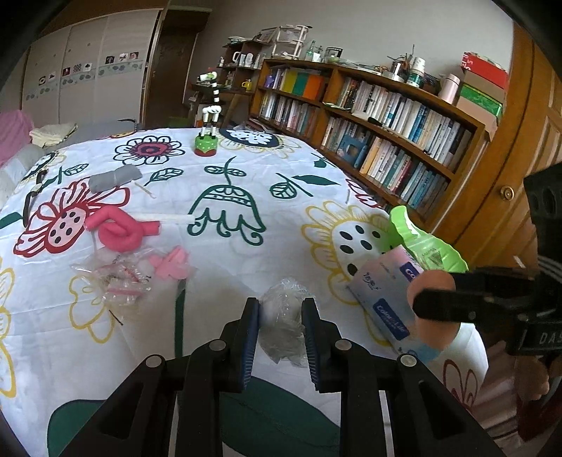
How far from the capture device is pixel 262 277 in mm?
213

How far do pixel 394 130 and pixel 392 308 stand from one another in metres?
0.97

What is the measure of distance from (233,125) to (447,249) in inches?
75.64

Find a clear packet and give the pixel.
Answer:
(116, 277)

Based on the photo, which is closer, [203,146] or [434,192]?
[203,146]

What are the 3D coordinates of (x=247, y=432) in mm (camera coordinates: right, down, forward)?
(-25, 129, 109)

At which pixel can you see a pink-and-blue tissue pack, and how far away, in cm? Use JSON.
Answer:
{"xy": [389, 299], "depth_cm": 18.5}

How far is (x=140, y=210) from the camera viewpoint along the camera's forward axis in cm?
22.2

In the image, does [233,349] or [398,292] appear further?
[398,292]

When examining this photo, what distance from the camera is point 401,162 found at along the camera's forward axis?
2.754 ft

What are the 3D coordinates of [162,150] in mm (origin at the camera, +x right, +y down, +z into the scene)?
(-229, -185, 337)

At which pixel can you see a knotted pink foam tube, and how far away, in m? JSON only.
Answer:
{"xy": [119, 230], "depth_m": 0.173}

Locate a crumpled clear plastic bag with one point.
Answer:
[284,316]

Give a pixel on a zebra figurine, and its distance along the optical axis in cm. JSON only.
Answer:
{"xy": [208, 120], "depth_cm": 32.4}

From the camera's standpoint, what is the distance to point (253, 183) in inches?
13.02

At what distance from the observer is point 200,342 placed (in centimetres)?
14.9

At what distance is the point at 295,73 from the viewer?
1.18 m

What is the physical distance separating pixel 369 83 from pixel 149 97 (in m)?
3.41

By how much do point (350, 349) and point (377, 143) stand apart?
1.04 meters

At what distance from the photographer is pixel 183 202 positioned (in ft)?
0.83

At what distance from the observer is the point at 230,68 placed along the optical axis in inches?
67.47

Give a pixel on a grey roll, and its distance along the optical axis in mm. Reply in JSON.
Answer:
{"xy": [112, 177], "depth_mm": 224}

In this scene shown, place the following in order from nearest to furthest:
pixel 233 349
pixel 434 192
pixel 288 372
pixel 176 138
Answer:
pixel 233 349 < pixel 288 372 < pixel 176 138 < pixel 434 192
